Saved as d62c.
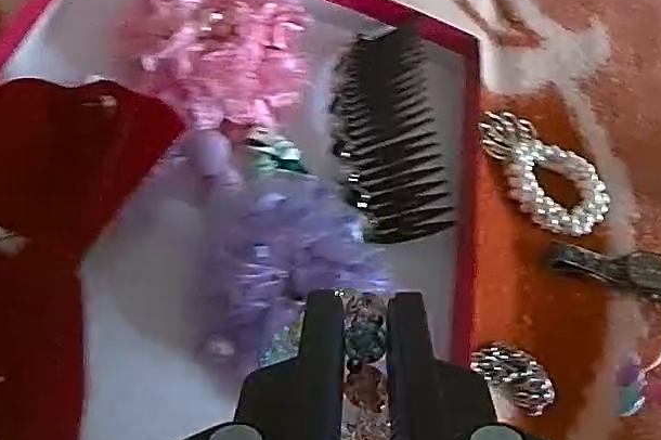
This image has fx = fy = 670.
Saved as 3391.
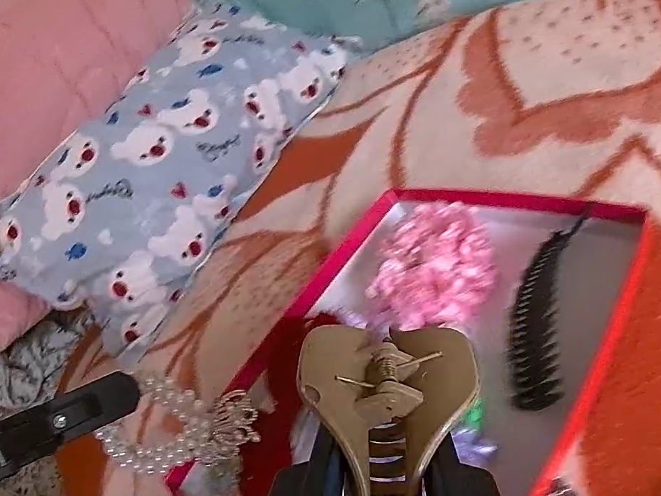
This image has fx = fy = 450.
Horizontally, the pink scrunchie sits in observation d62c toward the left.
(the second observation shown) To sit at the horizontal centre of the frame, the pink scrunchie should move left.
